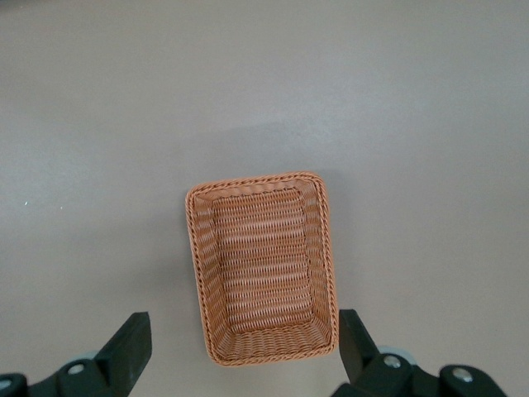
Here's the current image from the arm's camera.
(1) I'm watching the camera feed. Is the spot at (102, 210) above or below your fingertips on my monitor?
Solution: Above
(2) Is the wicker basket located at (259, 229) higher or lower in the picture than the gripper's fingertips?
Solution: Higher
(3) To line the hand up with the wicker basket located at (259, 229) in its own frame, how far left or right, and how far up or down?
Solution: Right by 0.2 centimetres / down by 4.8 centimetres
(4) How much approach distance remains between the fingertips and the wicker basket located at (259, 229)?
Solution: About 44.1 centimetres
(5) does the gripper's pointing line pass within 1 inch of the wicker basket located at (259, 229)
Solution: No
